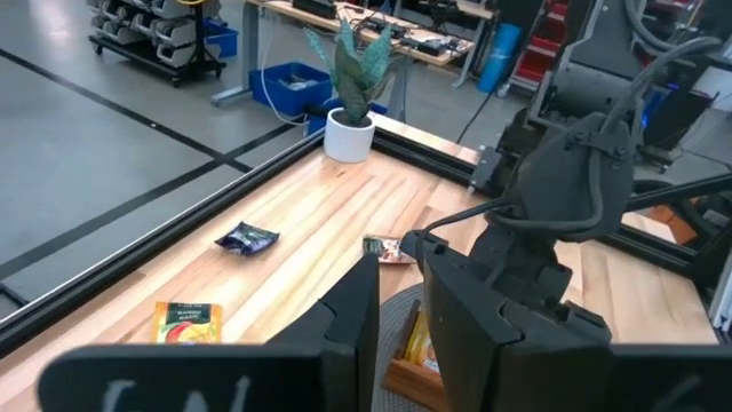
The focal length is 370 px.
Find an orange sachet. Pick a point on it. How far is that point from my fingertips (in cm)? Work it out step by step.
Where the fingertips would meet: at (403, 274), depth ≈ 11.0 cm
Orange sachet: at (185, 322), depth ≈ 38.6 cm
Ahead = object depth − fingertip depth = 38.6 − 11.0 = 27.6 cm
Right of the fingertips ≈ -20.3 cm
Down from the fingertips ≈ 9.9 cm
Distance = √(ahead² + right² + down²) = √(27.6² + (-20.3)² + 9.9²) = 35.7 cm
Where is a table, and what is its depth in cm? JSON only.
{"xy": [297, 218], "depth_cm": 56.9}
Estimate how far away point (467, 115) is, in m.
3.575
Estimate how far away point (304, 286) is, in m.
0.465
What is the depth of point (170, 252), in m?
0.465
